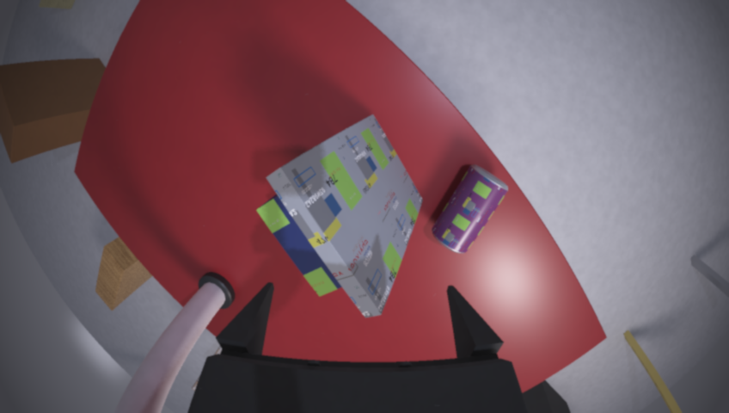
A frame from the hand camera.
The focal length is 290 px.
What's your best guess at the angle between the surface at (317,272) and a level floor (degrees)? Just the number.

0

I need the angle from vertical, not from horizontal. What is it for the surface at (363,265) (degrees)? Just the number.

13

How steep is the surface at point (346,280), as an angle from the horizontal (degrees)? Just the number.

13

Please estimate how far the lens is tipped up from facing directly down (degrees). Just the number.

22

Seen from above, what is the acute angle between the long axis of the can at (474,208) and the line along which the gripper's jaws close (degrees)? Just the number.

65

